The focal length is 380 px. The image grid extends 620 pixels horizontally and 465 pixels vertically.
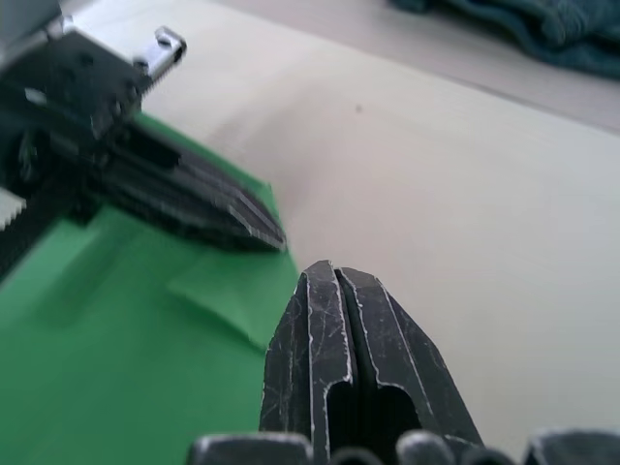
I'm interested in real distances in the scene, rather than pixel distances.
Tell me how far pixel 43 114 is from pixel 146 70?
0.142 ft

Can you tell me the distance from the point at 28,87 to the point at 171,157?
0.049 m

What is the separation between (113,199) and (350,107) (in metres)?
0.155

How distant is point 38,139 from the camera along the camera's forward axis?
4.57 inches

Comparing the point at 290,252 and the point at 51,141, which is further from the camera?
the point at 290,252

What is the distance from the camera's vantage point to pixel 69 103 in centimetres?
11.4

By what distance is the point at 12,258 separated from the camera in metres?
0.111

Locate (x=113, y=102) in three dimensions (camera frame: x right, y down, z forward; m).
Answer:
(-0.064, -0.042, 0.123)

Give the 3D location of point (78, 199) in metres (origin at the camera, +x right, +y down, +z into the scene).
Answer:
(-0.082, -0.011, 0.133)

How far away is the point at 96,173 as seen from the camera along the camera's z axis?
12.8 cm

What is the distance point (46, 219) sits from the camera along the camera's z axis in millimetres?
120

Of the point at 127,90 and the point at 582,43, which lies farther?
the point at 582,43

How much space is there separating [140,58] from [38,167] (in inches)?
2.21

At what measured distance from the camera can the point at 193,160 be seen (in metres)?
0.150

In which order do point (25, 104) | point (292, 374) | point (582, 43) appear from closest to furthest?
1. point (292, 374)
2. point (25, 104)
3. point (582, 43)

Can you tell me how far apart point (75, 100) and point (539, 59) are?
0.988 ft

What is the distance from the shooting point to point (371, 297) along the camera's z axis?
0.246 ft

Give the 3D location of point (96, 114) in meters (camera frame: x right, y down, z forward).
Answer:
(-0.067, -0.036, 0.117)

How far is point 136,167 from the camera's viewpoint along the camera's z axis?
13.6 cm

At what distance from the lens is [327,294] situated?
0.076 metres

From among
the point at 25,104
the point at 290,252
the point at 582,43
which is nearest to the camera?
the point at 25,104

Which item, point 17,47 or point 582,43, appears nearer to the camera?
point 17,47
